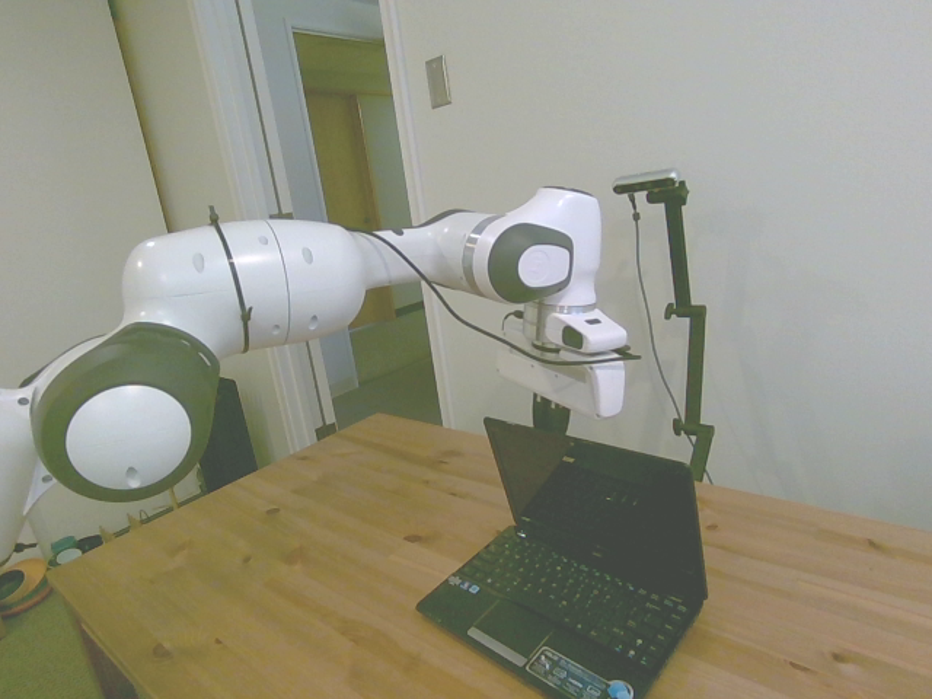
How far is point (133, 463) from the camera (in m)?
0.362
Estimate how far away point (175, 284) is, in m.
0.420
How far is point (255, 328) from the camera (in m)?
0.456
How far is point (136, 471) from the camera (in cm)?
36.5
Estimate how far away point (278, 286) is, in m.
0.452
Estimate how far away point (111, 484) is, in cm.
36.2
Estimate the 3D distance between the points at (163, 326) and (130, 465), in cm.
9.7
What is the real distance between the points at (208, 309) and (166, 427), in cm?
9.9
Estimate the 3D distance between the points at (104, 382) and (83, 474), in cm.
5.7
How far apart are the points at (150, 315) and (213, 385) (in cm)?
6.8
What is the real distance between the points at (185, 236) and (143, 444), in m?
0.165
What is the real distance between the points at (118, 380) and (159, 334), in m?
0.050
